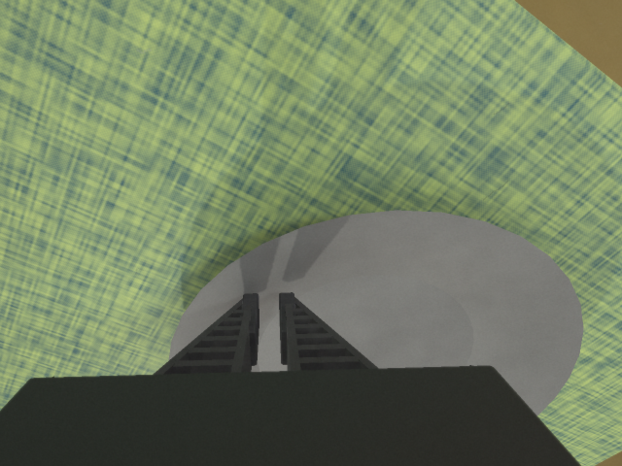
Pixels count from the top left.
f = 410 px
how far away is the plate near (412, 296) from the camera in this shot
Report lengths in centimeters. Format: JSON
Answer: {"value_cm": 19.0}
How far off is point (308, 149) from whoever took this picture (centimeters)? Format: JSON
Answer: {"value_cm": 15.1}
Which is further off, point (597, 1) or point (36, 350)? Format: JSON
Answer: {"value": "point (597, 1)"}
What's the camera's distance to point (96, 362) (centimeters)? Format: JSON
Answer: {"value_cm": 20.5}
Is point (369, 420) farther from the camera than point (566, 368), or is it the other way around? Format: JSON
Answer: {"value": "point (566, 368)"}
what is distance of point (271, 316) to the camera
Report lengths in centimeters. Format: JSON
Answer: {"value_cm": 18.9}
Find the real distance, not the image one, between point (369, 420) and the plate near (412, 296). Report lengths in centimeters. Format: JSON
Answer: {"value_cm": 12.7}
